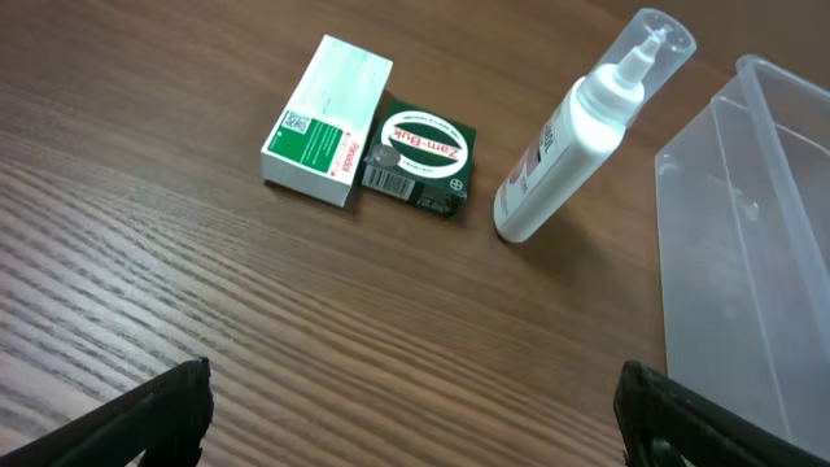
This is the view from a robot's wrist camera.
For alignment with the container near (745, 161), what lateral step should the arm take? Report lengths in m. Roughly is fine.
Answer: 0.20 meters to the right
Check whether the white spray bottle lies right of the TCP. Answer yes or no.
Answer: yes
Determine if the white-and-green box near (315, 143) is positioned left of the end effector. Answer yes or no.
Answer: yes
Tool tip moves 0.3 meters along its heading. Still short of the green Zam-Buk box near (419, 156) afterwards? Answer yes or no.
Answer: no
How far must you still advance to be level with the white spray bottle? Report lengths in m. Roughly is fine.
Answer: approx. 0.13 meters
What's the distance from my viewpoint to the container near (745, 161)? Report lengths in m. Roughly is fine.
Answer: approx. 0.26 meters
